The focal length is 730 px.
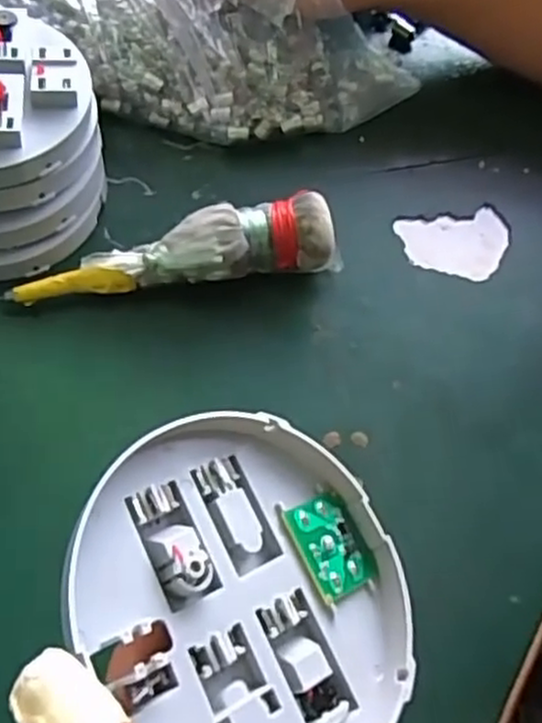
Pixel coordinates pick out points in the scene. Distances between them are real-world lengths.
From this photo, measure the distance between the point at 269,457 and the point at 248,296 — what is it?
0.373ft

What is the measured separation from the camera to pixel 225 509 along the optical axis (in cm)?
24.2

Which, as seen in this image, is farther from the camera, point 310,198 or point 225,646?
point 310,198

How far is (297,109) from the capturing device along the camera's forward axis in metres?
0.38

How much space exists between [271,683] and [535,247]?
243 millimetres

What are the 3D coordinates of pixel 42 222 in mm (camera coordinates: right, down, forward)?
(-107, -66, 327)

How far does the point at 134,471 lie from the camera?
0.23 m

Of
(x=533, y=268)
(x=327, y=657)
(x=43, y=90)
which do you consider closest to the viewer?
(x=327, y=657)

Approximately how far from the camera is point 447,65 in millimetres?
419

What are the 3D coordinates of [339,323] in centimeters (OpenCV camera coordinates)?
(3.1, -1.9, 34.5)

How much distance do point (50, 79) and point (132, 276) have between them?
3.80 inches

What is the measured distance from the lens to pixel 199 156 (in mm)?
380

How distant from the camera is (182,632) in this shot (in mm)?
221

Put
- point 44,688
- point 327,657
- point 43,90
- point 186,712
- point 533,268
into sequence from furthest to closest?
point 533,268
point 43,90
point 327,657
point 186,712
point 44,688

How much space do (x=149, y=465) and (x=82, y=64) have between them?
190 millimetres

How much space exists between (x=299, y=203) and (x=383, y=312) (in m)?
0.07

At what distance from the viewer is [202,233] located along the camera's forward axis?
0.32 metres

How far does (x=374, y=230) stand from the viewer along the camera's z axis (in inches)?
14.45

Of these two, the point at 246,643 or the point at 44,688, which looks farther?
the point at 246,643

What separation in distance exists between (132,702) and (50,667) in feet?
0.11

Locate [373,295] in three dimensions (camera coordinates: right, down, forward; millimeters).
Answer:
(47, -33, 351)

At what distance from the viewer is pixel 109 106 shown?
37.8 cm

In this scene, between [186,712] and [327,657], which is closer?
[186,712]
